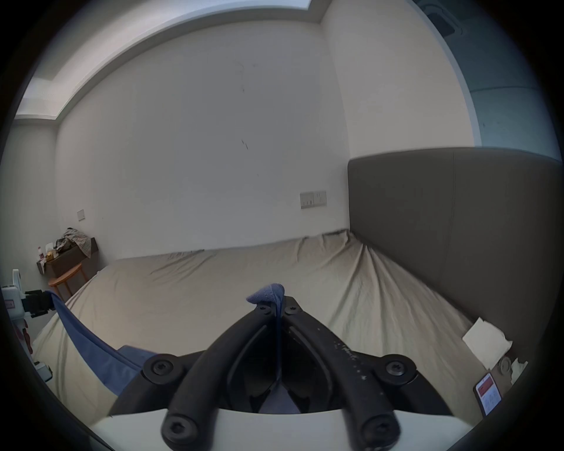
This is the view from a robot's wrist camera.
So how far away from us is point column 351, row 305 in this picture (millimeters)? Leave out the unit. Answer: 474
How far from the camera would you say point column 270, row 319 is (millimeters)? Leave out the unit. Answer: 81
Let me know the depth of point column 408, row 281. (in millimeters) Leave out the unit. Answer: 510
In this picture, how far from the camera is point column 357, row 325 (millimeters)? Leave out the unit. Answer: 393
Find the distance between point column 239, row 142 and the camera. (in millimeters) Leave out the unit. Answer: 910
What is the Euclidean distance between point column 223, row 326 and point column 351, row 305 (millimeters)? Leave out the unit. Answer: 413
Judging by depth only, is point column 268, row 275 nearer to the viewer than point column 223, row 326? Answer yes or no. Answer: no
